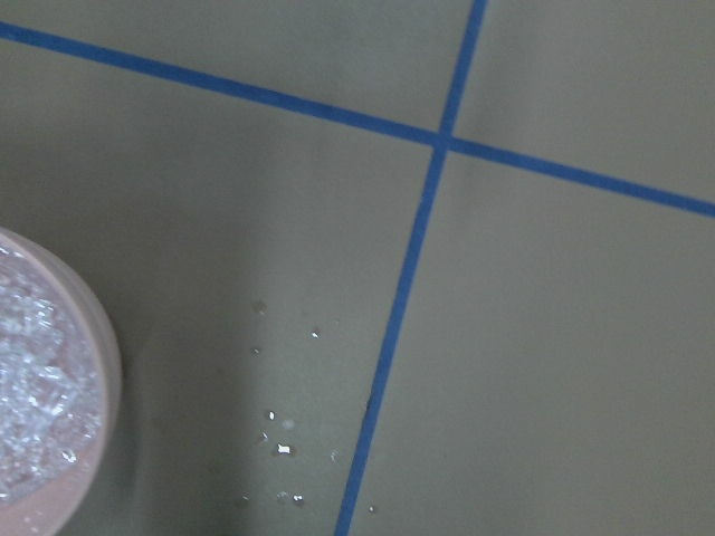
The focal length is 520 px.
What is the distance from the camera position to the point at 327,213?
0.357 meters

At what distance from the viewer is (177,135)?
1.131 ft

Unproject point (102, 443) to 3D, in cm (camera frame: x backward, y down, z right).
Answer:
(-26.6, 9.2, -13.3)

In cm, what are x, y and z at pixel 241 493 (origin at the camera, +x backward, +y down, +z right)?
(-37.0, 16.3, -8.4)

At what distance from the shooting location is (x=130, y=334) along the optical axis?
13.94 inches

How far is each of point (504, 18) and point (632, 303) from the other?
223 mm

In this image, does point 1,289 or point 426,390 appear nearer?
point 1,289

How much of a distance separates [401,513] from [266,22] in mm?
358

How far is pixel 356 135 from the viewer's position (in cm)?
35.3

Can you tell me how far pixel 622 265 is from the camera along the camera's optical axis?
0.375 metres

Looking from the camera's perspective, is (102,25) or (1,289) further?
(102,25)

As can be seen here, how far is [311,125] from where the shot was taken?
35.0 centimetres

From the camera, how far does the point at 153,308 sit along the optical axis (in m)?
0.354

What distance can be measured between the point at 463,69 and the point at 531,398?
240 millimetres

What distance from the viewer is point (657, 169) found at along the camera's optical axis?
0.371 meters

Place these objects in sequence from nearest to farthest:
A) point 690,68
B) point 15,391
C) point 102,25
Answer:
point 15,391, point 102,25, point 690,68

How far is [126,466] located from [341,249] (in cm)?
21.4
